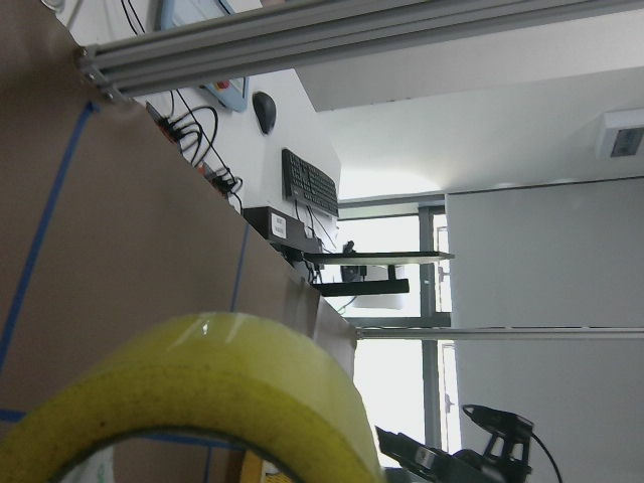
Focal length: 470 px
farthest of the spot at [291, 223] and the spot at [178, 217]	the spot at [291, 223]
farthest of the spot at [46, 426] and the spot at [165, 256]	the spot at [165, 256]
farthest of the spot at [320, 272] and the spot at [125, 384]	the spot at [320, 272]
